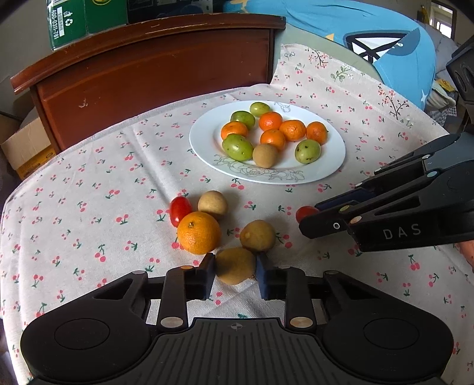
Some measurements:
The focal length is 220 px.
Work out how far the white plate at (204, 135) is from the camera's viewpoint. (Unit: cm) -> 27 cm
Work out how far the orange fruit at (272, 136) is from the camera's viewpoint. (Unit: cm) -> 25 cm
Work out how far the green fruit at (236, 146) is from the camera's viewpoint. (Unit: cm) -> 23 cm
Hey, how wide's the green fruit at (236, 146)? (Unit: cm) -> 4 cm
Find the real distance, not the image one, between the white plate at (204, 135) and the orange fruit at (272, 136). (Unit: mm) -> 88 mm
